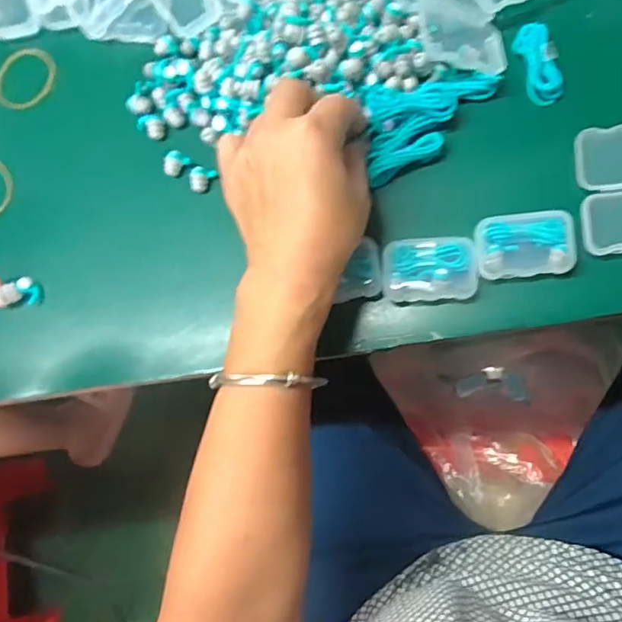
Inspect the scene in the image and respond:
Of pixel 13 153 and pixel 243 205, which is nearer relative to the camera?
pixel 243 205

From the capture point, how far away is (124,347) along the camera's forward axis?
1.214 feet

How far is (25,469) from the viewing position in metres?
1.089

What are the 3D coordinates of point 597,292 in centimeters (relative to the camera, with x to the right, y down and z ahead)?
(17.5, -1.0, 30.5)

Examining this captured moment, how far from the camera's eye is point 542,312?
0.311m

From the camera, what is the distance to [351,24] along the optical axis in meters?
0.341

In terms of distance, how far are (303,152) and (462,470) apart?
1.144ft

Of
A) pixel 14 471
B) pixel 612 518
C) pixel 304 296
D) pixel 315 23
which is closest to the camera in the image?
pixel 304 296

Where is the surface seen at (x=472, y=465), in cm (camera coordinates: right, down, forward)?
(16.1, 15.4, 49.3)

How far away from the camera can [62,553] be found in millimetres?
1130

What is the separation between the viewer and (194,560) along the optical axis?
26.3 centimetres

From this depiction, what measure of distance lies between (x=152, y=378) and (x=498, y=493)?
33.2 centimetres

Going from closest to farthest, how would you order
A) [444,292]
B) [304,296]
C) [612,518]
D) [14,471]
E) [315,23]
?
[304,296] < [444,292] < [315,23] < [612,518] < [14,471]

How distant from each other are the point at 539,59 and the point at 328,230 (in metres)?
0.179

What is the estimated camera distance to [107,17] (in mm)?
416

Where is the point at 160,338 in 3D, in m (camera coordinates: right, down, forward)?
(-0.095, 0.022, 0.374)

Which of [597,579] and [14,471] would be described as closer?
[597,579]

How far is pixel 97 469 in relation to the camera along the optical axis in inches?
45.83

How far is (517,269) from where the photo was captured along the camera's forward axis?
30.3 cm

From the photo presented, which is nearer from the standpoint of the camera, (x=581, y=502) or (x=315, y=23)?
(x=315, y=23)

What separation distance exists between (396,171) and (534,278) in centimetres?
10.8

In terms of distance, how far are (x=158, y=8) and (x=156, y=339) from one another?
0.217m
